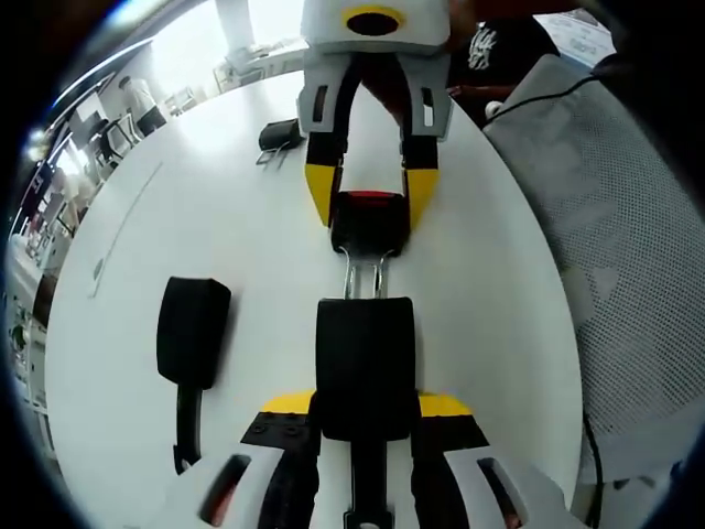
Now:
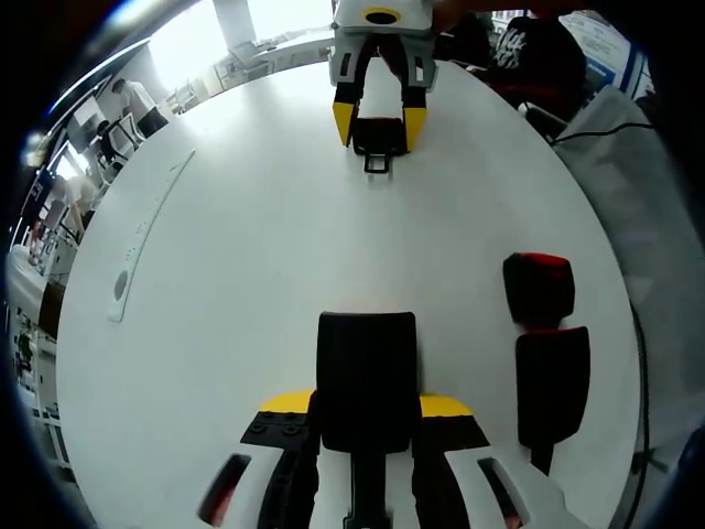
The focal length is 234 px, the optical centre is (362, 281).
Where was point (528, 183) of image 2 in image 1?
hidden
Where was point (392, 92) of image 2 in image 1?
hidden
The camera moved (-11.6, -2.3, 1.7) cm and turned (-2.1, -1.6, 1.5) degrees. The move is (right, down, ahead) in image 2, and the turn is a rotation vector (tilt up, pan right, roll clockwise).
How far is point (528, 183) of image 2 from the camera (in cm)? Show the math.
In image 1: hidden, so can't triangulate
Estimated depth ≈ 18.8 cm
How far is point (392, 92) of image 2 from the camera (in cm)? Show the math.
In image 1: hidden, so can't triangulate
Estimated depth ≈ 28.2 cm
